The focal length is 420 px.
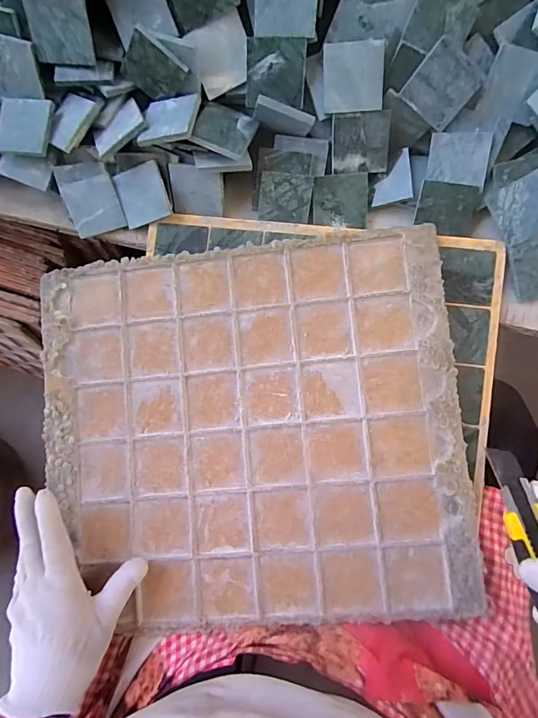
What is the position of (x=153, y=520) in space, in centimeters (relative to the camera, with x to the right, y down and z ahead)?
(-10.1, 14.1, 36.9)

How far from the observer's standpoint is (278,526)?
358 mm

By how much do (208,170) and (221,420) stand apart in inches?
8.59

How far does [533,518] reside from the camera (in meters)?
0.289

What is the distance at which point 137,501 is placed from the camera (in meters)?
0.368

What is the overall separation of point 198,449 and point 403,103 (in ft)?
1.123

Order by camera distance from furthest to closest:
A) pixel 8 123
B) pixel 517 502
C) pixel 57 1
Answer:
pixel 8 123 → pixel 57 1 → pixel 517 502

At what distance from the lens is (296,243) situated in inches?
14.86

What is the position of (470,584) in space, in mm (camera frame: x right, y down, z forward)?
(157, 176, 329)

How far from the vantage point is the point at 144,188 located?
382 millimetres

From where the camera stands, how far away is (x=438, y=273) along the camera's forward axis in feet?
1.174

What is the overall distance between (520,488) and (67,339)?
384 millimetres

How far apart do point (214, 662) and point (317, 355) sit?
25.6 centimetres

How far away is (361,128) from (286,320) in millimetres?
175

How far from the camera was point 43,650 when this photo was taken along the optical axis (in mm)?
302

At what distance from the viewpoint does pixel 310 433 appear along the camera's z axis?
36.3cm

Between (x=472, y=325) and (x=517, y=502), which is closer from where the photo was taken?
(x=517, y=502)

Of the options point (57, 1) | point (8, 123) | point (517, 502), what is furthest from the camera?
point (8, 123)

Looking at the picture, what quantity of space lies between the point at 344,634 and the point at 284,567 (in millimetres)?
66

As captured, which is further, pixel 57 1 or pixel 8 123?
pixel 8 123

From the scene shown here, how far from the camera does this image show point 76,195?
383mm

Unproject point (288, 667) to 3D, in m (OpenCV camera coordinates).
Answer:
(0.014, 0.228, 0.312)
